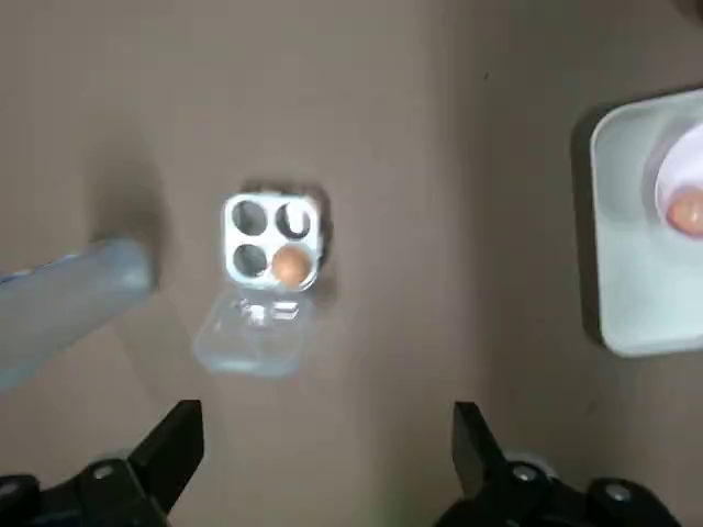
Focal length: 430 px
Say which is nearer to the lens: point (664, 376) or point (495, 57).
point (495, 57)
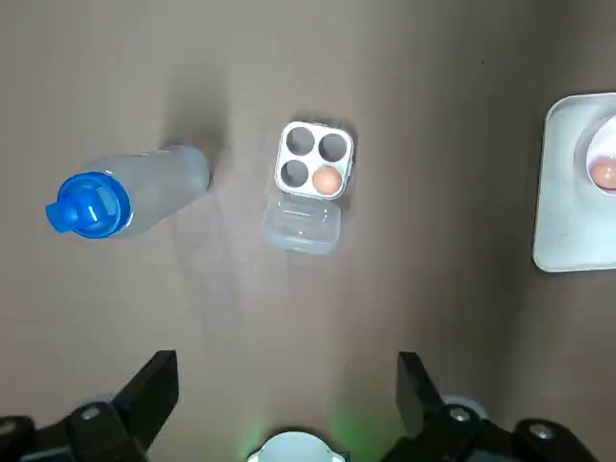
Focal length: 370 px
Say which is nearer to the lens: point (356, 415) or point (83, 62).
point (83, 62)
